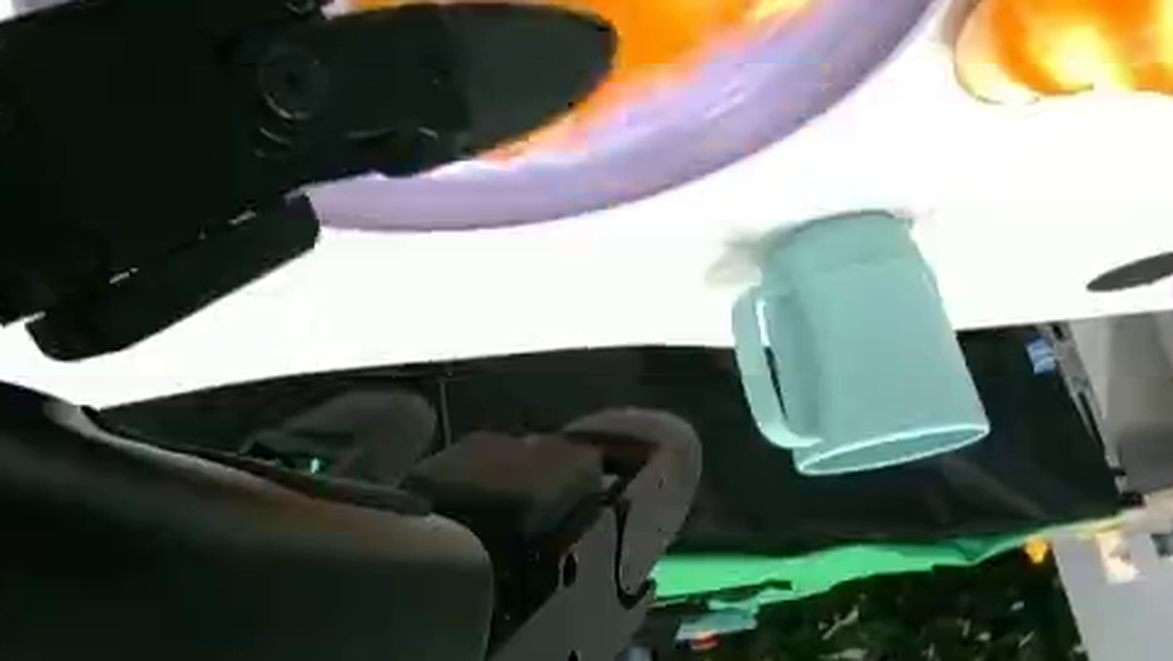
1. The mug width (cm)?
8.8 centimetres
